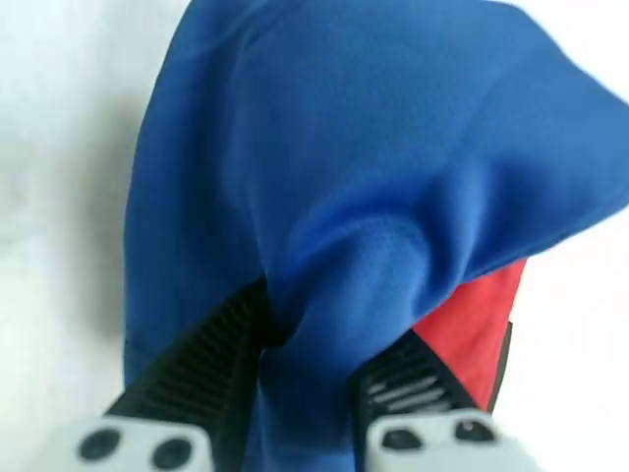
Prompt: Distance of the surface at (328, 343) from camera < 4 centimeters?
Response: no

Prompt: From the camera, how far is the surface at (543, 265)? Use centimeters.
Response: 29.8 centimeters from the camera.

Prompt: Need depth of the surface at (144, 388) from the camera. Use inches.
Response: Depth: 3.5 inches.

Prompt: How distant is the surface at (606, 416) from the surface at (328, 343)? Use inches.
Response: Straight line: 12.6 inches.

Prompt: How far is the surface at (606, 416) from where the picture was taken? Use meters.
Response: Approximately 0.318 meters.

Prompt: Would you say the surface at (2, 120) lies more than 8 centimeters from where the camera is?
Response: yes

